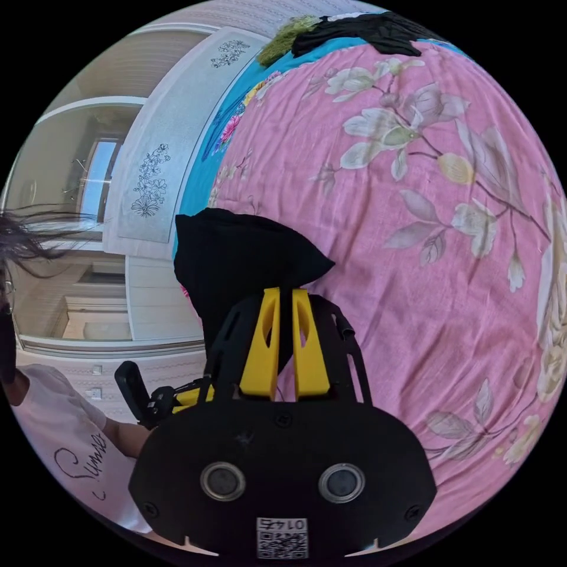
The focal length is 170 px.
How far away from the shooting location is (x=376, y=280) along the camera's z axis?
15.5cm

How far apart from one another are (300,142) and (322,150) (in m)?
0.062

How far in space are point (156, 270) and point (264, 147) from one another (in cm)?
143.7

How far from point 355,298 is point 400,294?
4.9 cm

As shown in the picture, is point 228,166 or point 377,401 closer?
point 377,401

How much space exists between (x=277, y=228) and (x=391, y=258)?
0.499ft

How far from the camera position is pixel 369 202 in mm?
154

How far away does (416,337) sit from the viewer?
0.125 metres

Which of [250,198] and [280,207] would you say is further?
[250,198]

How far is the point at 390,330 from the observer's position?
144 mm

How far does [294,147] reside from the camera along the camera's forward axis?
22.5 centimetres

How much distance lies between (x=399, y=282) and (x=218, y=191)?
616 mm

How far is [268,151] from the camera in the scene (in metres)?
0.277

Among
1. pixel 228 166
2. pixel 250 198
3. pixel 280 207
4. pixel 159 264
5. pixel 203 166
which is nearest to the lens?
pixel 280 207

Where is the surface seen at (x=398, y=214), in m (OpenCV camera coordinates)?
(0.115, -0.078, 0.134)

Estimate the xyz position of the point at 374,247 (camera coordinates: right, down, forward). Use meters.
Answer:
(0.094, -0.046, 0.155)

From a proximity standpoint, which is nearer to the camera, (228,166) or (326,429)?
(326,429)

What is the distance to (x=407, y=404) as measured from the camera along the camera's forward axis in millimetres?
120

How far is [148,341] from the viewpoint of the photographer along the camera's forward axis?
56.48 inches

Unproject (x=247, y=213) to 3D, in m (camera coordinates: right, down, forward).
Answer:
(-0.079, -0.163, 0.319)

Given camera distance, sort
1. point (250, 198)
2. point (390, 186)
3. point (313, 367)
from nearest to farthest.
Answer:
point (313, 367) → point (390, 186) → point (250, 198)

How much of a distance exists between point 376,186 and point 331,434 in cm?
21.2

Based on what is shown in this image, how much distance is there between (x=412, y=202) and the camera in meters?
0.122
